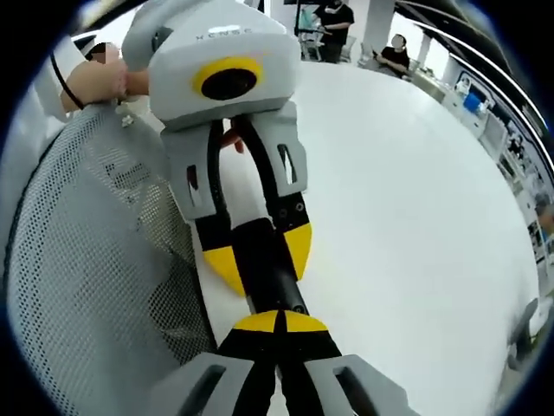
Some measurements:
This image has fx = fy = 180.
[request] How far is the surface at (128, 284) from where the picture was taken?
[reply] The depth is 13.2 centimeters.
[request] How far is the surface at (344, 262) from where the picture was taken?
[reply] The depth is 15.7 centimeters.
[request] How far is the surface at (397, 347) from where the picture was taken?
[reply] The depth is 11.3 centimeters.
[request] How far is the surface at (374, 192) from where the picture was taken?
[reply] The depth is 19.6 centimeters.
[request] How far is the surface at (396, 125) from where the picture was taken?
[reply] The depth is 28.8 centimeters.
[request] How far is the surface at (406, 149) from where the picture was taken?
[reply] The depth is 24.6 centimeters.
